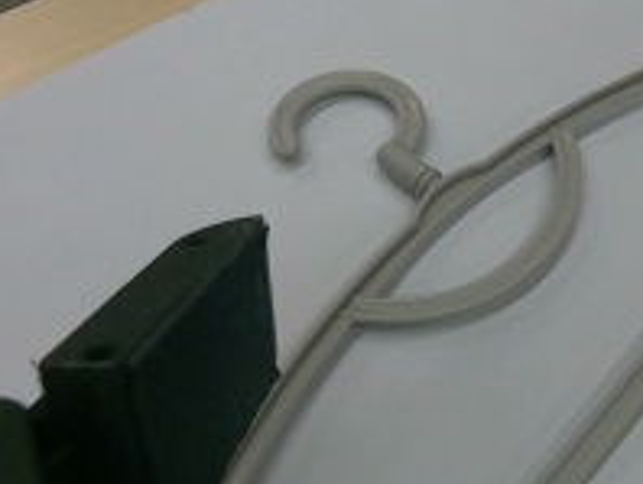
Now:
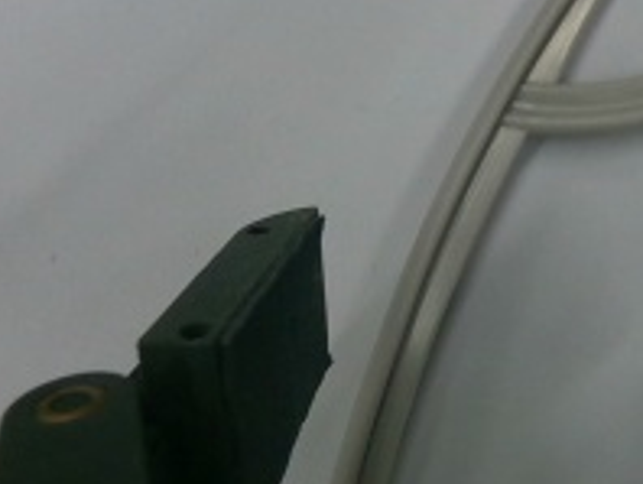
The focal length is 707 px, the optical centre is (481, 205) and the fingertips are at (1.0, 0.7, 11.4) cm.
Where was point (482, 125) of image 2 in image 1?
[329, 314]
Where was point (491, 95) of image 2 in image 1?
[337, 298]
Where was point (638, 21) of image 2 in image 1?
[432, 270]
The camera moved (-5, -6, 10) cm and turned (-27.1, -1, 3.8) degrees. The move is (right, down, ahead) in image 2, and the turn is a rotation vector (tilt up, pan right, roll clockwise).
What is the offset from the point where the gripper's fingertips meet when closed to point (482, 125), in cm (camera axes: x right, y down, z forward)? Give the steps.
Match in image 1: (329, 314)
Lens distortion: small
Corrected for the turn = (329, 314) rotated by (27.1, 1, -3.8) degrees = (333, -19)
Parallax in x = 333 - 482 = -149 px
Pixels from centre = 333 - 481 = -148 px
Depth = (focal length * move right - pixels from centre * move ahead) / parallax = (707 * (-5) - (-148) * 10) / (-149) = (-3535 - (-1480)) / (-149) = -2055 / (-149) = 13.8 cm
Right of the camera = (x - centre x) * depth / focal length = (482 - 481) * 13.8 / 707 = 0.0 cm
Down from the camera = (y - centre y) * depth / focal length = (125 - 205) * 13.8 / 707 = -1.6 cm
From the fingertips = (right, down, depth) - fingertips = (0.0, -1.6, 13.8) - (1.0, 0.7, 11.4) = (-1.0, -2.3, 2.4) cm
Between the fingers? no
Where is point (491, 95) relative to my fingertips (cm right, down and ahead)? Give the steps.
Match in image 1: (337, 298)
Lens distortion: small
Corrected for the turn = (337, 298) rotated by (27.1, 1, -3.8) degrees = (338, -37)
Parallax in x = 338 - 491 = -153 px
Pixels from centre = 338 - 481 = -143 px
Depth = (focal length * move right - pixels from centre * move ahead) / parallax = (707 * (-5) - (-143) * 10) / (-153) = (-3535 - (-1430)) / (-153) = -2105 / (-153) = 13.8 cm
Right of the camera = (x - centre x) * depth / focal length = (491 - 481) * 13.8 / 707 = 0.2 cm
Down from the camera = (y - centre y) * depth / focal length = (95 - 205) * 13.8 / 707 = -2.1 cm
From the fingertips = (right, down, depth) - fingertips = (0.2, -2.1, 13.8) - (1.0, 0.7, 11.4) = (-0.8, -2.8, 2.4) cm
Between the fingers? no
